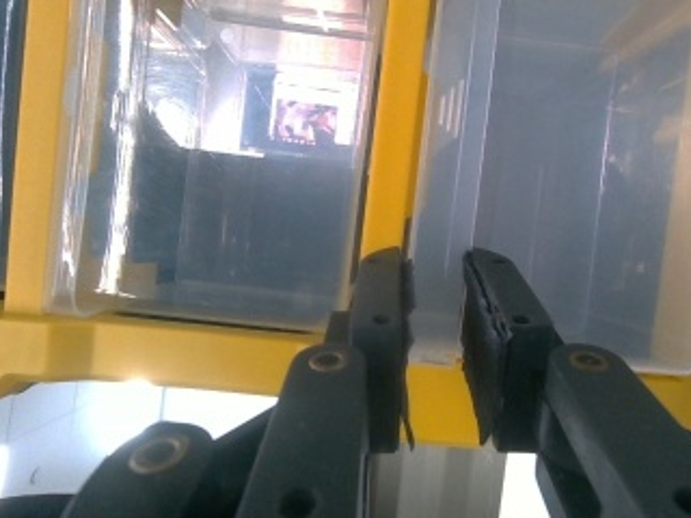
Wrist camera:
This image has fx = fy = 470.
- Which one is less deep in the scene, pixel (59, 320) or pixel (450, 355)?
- pixel (450, 355)
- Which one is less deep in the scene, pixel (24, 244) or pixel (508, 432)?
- pixel (508, 432)
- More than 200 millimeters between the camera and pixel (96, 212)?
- Nope
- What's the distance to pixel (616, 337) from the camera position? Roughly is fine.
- It's roughly 124 millimeters from the lens.
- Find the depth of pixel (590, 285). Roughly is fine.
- The depth is 126 millimeters.
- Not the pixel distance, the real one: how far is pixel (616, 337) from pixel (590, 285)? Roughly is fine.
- Looks like 16 millimeters.
